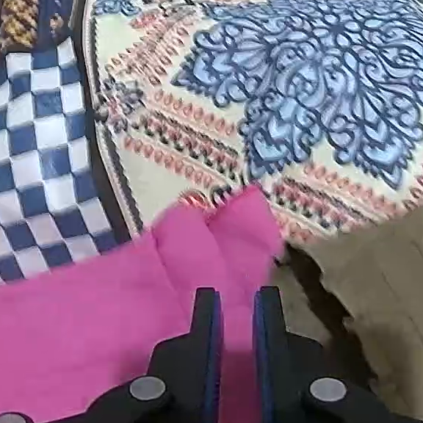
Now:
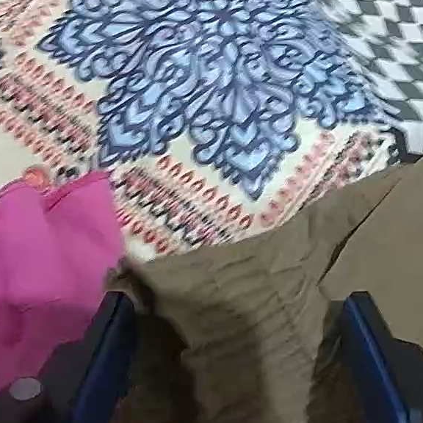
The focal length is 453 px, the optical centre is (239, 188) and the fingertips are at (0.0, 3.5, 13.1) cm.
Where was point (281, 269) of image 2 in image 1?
out of view
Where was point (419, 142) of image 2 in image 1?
out of view
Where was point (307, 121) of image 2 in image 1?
out of view
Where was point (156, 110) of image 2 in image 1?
[293, 123]
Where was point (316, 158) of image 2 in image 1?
out of view
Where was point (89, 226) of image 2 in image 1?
[249, 235]
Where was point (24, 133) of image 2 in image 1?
[173, 161]
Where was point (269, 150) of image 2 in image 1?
[401, 142]
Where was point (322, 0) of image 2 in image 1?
out of view
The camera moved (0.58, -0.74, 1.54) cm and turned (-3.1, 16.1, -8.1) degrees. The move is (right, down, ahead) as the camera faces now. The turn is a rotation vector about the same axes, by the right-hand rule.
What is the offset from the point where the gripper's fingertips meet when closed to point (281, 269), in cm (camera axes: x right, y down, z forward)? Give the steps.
Same point in image 1: out of view, so can't triangulate
Depth ≈ 12.0 cm
Right of the camera = (x - centre x) * depth / focal length = (281 - 239) * 12.0 / 453 = 1.1 cm
Down from the camera = (y - centre y) * depth / focal length = (269 - 188) * 12.0 / 453 = 2.1 cm
Offset = (right, down, depth) - fingertips = (1.1, 2.1, 12.0) - (0.0, 3.5, 13.1) = (1.1, -1.4, -1.1) cm
Between the fingers? maybe
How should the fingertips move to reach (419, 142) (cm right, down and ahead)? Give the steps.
Same point in image 1: out of view, so can't triangulate
Depth ≈ 16.6 cm
Right of the camera ≈ 7.0 cm
Down from the camera ≈ -1.8 cm
Offset = (right, down, depth) - fingertips = (7.0, -1.8, 16.6) - (0.0, 3.5, 13.1) = (7.0, -5.3, 3.5) cm
Between the fingers? no
